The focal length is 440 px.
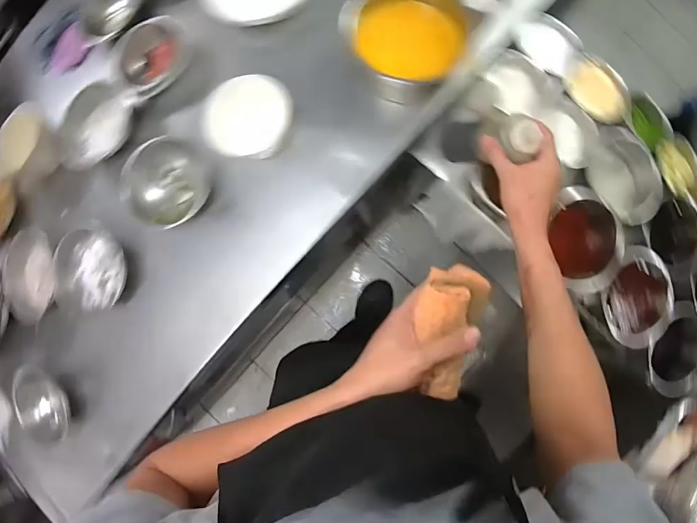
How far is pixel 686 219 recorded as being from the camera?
2.147 ft

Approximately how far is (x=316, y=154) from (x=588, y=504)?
2.186 ft

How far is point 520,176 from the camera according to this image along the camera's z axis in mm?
476

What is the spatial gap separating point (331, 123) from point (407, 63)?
7.02 inches

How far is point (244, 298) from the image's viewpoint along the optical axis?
28.22 inches

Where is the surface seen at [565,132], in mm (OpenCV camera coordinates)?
(398, -234, 702)

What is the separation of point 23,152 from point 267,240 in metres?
0.582

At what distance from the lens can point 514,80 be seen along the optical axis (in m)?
0.744

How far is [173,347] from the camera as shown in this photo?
0.723 meters

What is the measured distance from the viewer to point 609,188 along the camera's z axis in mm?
684

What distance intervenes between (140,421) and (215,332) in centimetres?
26.1

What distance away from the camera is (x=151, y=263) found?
2.409 ft

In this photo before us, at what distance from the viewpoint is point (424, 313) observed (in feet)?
1.267

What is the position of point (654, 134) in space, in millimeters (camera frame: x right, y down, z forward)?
(591, -240, 660)

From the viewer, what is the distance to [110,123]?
697 mm

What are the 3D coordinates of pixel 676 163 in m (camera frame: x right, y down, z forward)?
(0.643, -0.185, 0.658)

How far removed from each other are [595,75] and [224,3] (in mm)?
718

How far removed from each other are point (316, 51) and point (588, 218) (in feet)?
2.059
